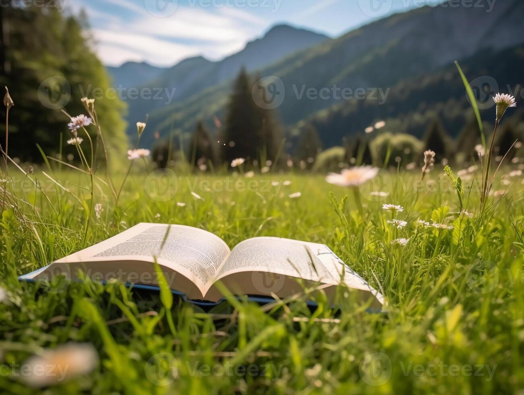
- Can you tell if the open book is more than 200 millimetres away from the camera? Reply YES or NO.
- YES
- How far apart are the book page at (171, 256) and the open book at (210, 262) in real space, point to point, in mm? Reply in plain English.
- 31 millimetres or so.
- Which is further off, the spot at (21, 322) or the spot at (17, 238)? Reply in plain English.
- I'd go with the spot at (17, 238).
